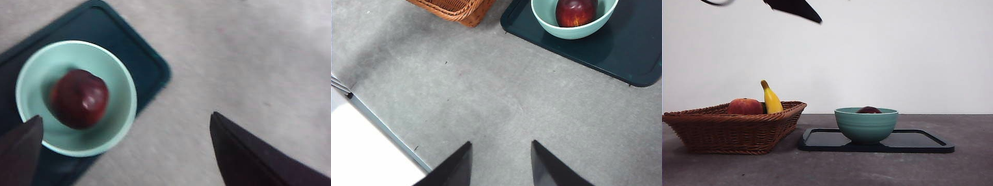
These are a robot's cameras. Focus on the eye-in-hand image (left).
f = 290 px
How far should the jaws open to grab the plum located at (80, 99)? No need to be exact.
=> 6cm
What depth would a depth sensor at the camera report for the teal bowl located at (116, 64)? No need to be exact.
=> 34cm
